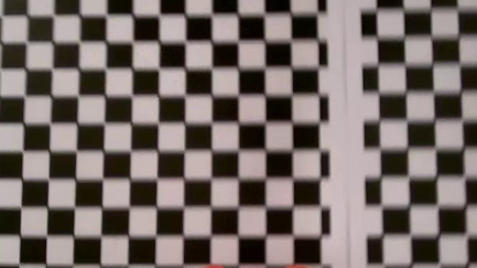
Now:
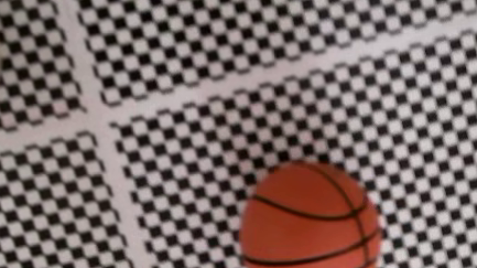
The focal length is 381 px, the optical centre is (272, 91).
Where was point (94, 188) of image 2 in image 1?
[289, 41]
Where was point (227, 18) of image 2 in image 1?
out of view
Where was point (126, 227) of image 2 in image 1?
[331, 140]
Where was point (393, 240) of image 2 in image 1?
out of view
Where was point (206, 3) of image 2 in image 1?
out of view
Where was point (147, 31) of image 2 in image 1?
out of view
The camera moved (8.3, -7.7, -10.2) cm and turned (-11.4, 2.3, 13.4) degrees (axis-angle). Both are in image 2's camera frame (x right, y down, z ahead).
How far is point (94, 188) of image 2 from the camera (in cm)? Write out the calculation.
In image 1: (289, 41)
Lens distortion: small
Without the rotation = (289, 41) rotated by (11.4, -2.3, -13.4) degrees = (252, -39)
Parallax in y = -39 - 188 = -227 px
Pixels from centre = -39 - 91 = -130 px
Depth = (focal length * move down - pixels from centre * move ahead) / parallax = (381 * (-7.7) - (-130) * (-10.2)) / (-227) = (-2933.7 - 1326) / (-227) = -4259.7 / (-227) = 18.8 cm
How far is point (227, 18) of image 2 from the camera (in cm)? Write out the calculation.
In image 1: out of view, so can't triangulate
Estimated depth ≈ 18.3 cm
